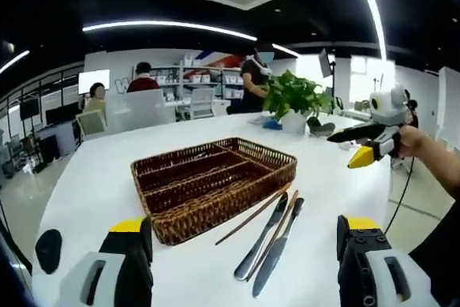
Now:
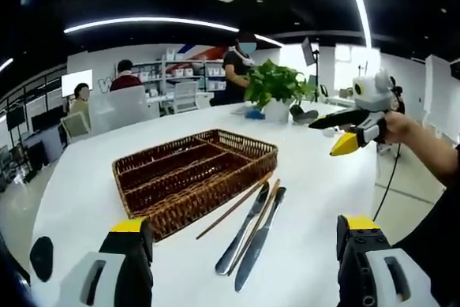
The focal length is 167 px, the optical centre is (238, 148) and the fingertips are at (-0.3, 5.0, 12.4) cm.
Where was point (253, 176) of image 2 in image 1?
[273, 186]
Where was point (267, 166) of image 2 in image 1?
[286, 176]
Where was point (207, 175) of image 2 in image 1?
[228, 182]
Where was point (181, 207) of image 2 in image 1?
[203, 212]
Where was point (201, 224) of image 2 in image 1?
[221, 230]
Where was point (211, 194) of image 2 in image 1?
[232, 201]
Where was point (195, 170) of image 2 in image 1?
[216, 177]
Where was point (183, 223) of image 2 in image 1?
[203, 228]
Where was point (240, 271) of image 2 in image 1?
[258, 277]
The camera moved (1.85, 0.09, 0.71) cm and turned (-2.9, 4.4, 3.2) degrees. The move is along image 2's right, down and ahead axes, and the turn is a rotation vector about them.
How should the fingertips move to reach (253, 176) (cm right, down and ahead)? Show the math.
Same point in image 1: (273, 186)
Lens distortion: small
With the camera's turn undone = (273, 186) rotated by (2.9, -4.4, -3.2) degrees = (261, 175)
Shift in x = 261 - 253 = 8 px, too small to triangulate
Estimated depth ~ 33.7 cm
Right of the camera = (x - centre x) * depth / focal length = (253 - 238) * 33.7 / 167 = 3.0 cm
Down from the camera = (y - centre y) * depth / focal length = (176 - 148) * 33.7 / 167 = 5.7 cm
From the fingertips = (right, down, depth) - fingertips = (3.0, 5.7, 33.7) - (-0.3, 5.0, 12.4) = (3.3, 0.7, 21.3) cm
Between the fingers? no
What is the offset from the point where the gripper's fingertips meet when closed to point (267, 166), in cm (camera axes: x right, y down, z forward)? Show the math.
Same point in image 1: (286, 176)
Lens distortion: small
With the camera's turn undone = (286, 176) rotated by (2.9, -4.4, -3.2) degrees = (273, 165)
Shift in x = 273 - 267 = 6 px, too small to triangulate
Estimated depth ~ 36.4 cm
Right of the camera = (x - centre x) * depth / focal length = (267 - 238) * 36.4 / 167 = 6.3 cm
Down from the camera = (y - centre y) * depth / focal length = (166 - 148) * 36.4 / 167 = 3.9 cm
From the fingertips = (right, down, depth) - fingertips = (6.3, 3.9, 36.4) - (-0.3, 5.0, 12.4) = (6.6, -1.1, 24.0) cm
Between the fingers? no
